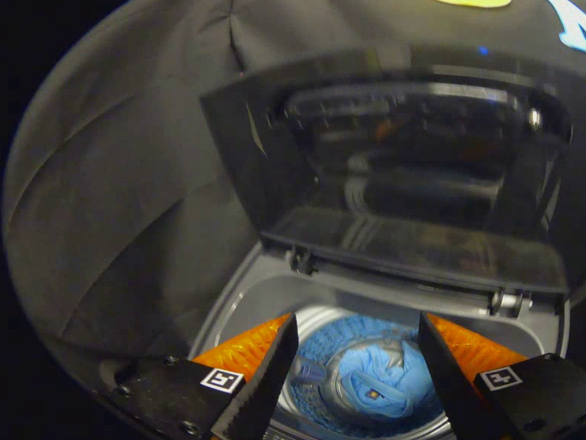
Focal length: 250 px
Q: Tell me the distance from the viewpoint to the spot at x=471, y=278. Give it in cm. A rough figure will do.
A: 18 centimetres
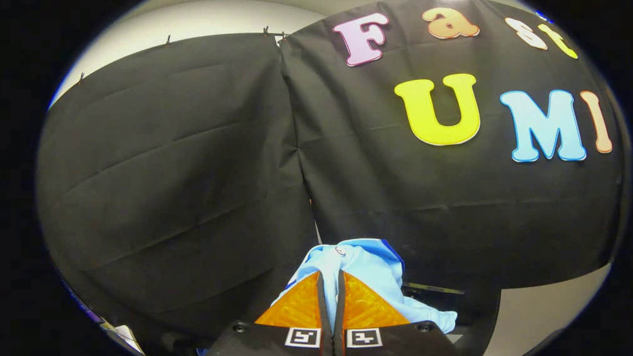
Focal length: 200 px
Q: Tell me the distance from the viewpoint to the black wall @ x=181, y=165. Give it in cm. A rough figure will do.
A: 66 centimetres
